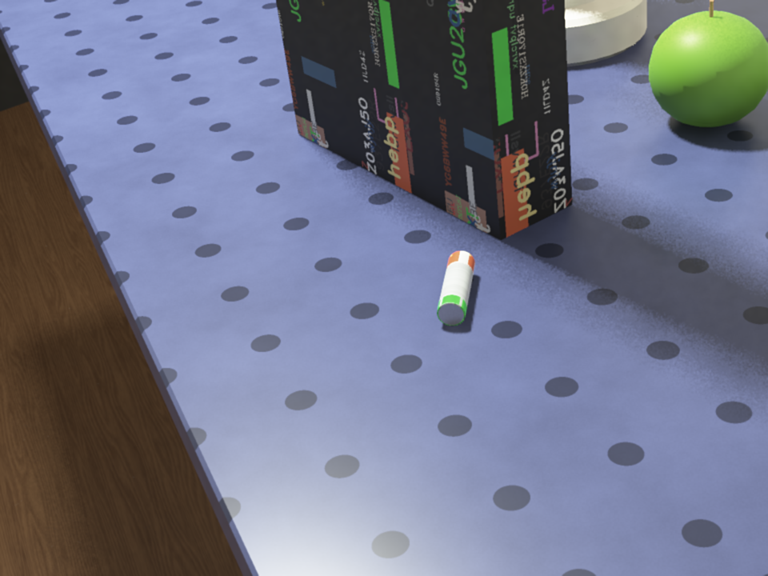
Give me the range from the camera to the battery at pixel (x=456, y=289). Report lengths in m.
Answer:
Around 0.620 m.
When you look at this picture and think about how far things are from the camera, which would you say is nearer, point (x=364, y=60) or point (x=209, y=454)?
Answer:
Point (x=209, y=454), by the look of it.
how far away is point (x=537, y=210) from the camera in this shot
Report lengths in m.
Answer:
0.690 m from the camera.
How much distance lies between the battery at pixel (x=456, y=289) and point (x=364, y=60), point to point, in m?
Answer:
It's about 0.177 m.
Compute the norm of the vector from point (x=540, y=50) to point (x=718, y=518). Report lengths in m.
Answer:
My estimate is 0.274 m.
Is the camera closer to point (x=452, y=2) than to point (x=411, y=210)? Return a boolean.
Answer:
True
Would you say point (x=540, y=50) sits under 0.5 m away from the camera? Return a boolean.
Answer:
False
